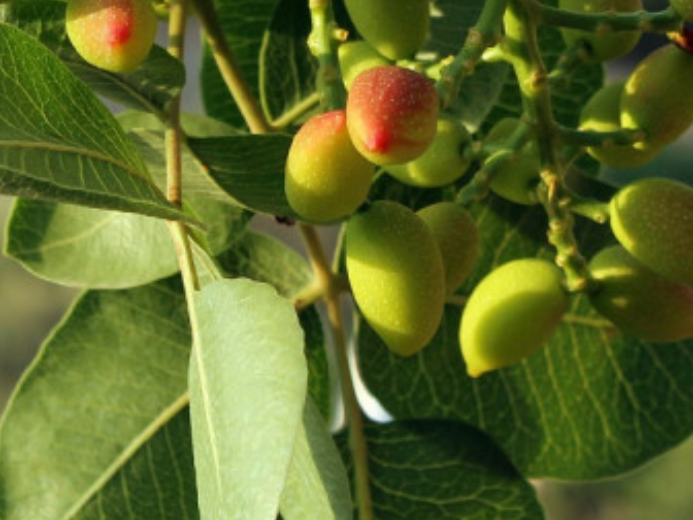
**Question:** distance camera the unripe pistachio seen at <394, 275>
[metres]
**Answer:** Maybe 0.392 m.

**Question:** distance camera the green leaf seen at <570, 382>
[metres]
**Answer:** Maybe 0.462 m.

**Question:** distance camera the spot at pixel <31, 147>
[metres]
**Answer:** Maybe 0.385 m.

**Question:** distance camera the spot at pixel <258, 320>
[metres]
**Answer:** Maybe 0.386 m.

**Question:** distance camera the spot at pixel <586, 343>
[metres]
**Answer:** Maybe 0.461 m.

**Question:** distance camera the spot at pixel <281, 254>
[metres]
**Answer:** Maybe 0.437 m.

